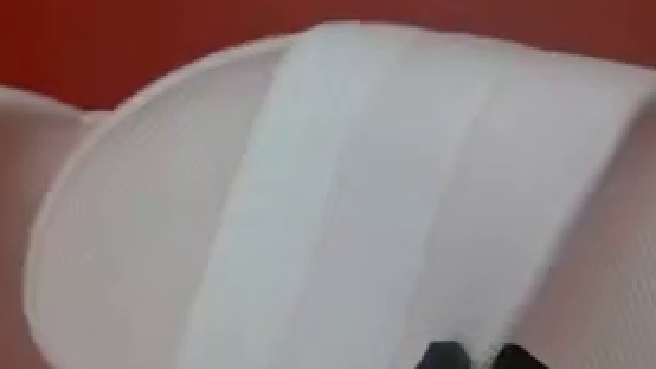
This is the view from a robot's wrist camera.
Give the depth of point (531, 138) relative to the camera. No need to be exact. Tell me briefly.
From the viewpoint of this photo, point (531, 138) is 12 cm away.
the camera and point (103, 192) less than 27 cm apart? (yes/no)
yes
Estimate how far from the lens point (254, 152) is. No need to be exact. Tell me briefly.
From the viewpoint of this photo, point (254, 152) is 14 cm away.
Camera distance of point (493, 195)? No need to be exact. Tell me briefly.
The distance between the lens and point (493, 195) is 12 cm.
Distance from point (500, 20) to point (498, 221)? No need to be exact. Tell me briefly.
Point (498, 221) and point (500, 20) are 10 cm apart.
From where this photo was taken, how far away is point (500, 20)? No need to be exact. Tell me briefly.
From where the picture was taken, point (500, 20) is about 21 cm away.
